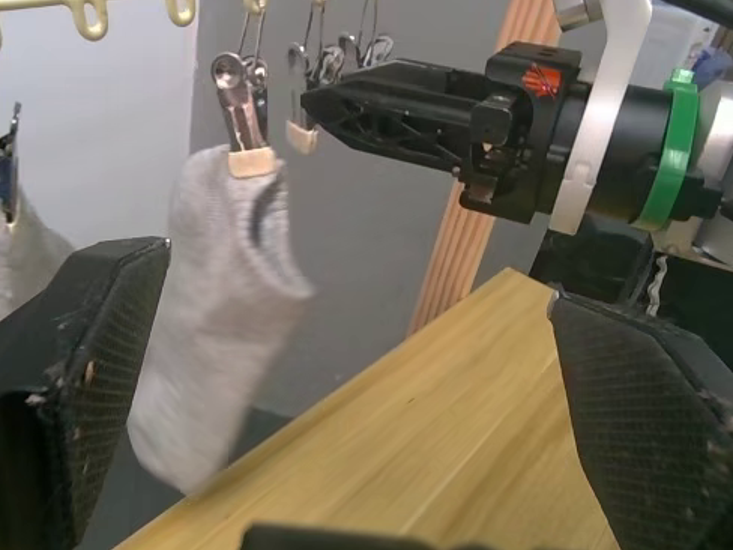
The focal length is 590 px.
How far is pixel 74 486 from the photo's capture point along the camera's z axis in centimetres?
6.5

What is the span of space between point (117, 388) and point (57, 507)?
0.053ft

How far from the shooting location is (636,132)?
20.3 centimetres

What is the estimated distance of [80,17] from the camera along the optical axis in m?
0.168

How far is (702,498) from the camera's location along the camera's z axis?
7.1 cm

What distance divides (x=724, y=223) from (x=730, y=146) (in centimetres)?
2.6

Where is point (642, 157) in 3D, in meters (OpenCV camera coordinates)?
(0.093, -0.040, 0.204)

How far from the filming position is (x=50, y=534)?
0.067 metres

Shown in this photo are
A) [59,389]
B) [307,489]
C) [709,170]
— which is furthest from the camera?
[307,489]

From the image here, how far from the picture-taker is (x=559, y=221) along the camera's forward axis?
22.2cm

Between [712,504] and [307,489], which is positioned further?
[307,489]

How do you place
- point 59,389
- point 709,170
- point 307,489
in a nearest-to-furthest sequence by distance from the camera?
point 59,389, point 709,170, point 307,489

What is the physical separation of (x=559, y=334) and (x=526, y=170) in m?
0.116

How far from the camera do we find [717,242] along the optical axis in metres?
0.210

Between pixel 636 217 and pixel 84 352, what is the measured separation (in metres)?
0.199

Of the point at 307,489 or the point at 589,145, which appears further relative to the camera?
the point at 307,489

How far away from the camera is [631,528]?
8.3 centimetres

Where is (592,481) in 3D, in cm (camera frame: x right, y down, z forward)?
(3.5, 3.2, 9.4)

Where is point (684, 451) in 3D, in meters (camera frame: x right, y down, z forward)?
(0.038, 0.021, 0.074)

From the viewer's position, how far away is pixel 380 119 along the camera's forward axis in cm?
22.0

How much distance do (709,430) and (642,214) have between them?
0.521ft

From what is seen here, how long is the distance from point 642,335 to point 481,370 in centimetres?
42.4
